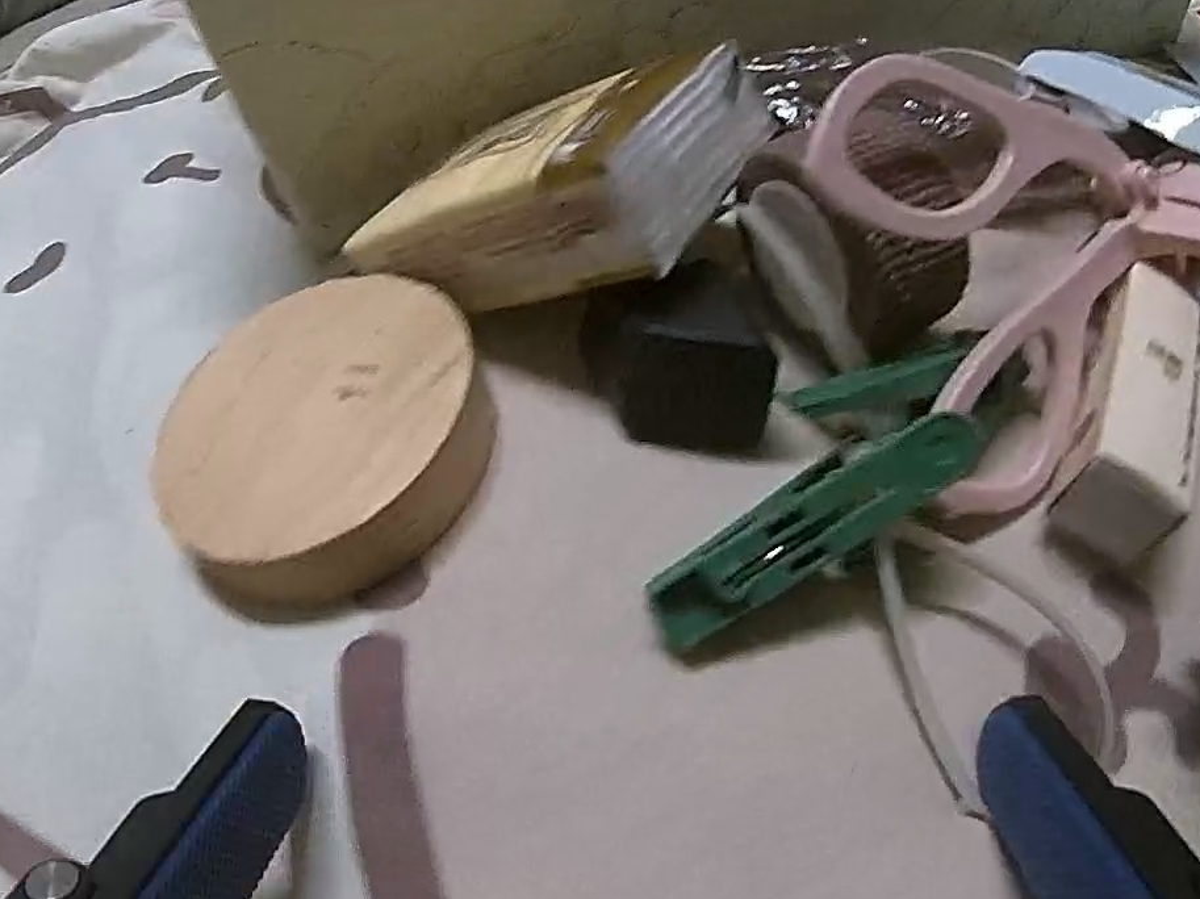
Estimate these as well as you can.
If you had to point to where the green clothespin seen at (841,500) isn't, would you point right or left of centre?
Left.
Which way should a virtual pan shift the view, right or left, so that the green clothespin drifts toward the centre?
Right.
